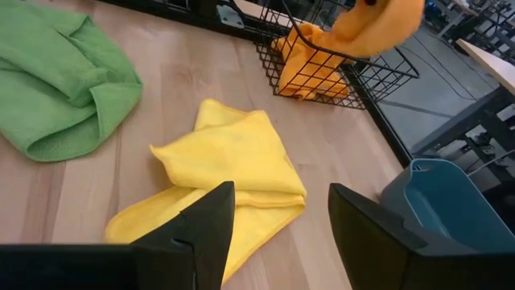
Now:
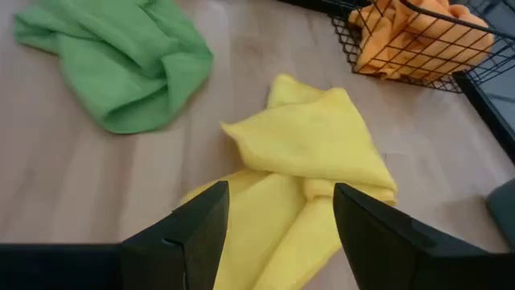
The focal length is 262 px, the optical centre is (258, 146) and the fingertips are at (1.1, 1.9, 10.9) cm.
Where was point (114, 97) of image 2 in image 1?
[38, 127]
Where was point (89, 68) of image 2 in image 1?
[10, 98]
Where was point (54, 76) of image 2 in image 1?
out of view
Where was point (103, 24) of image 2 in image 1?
[26, 57]
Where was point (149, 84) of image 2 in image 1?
[77, 112]
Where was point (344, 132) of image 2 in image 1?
[262, 149]
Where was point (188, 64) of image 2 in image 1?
[118, 93]
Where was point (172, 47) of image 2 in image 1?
[101, 77]
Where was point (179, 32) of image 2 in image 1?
[108, 61]
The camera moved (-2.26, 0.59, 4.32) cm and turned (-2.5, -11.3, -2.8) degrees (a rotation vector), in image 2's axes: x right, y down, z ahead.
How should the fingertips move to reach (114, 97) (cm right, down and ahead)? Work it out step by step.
In image 1: (38, 127)
Lens distortion: small
Without the rotation = (38, 127) rotated by (2.5, 11.3, 2.8) degrees = (115, 110)
Shift in y = 110 − 97 = 13 px
Pixels from centre = 110 − 146 = -36 px
Depth = (focal length × move down − pixels from centre × move ahead) / shift = (262 × 0.59 − (-36) × 4.32) / 13 = (154.58 − (-155.52)) / 13 = 310.1 / 13 = 23.9 cm
Right of the camera = (x − centre x) × depth / focal length = (114 − 258) × 23.9 / 262 = -13.1 cm
Down from the camera = (y − centre y) × depth / focal length = (97 − 146) × 23.9 / 262 = -4.5 cm
From the fingertips = (right, down, depth) − fingertips = (-13.1, -4.5, 23.9) − (1.1, 1.9, 10.9) = (-14.2, -6.4, 13.0) cm
Between the fingers? no
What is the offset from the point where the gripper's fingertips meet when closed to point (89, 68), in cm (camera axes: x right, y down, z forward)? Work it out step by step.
In image 1: (10, 98)
Lens distortion: small, but there's too little parallax to triangulate reliably
Estimated depth ≈ 24.3 cm
Right of the camera ≈ -15.8 cm
Down from the camera ≈ -7.4 cm
From the fingertips = (right, down, depth) − fingertips = (-15.8, -7.4, 24.3) − (1.1, 1.9, 10.9) = (-16.9, -9.3, 13.4) cm
Between the fingers? no
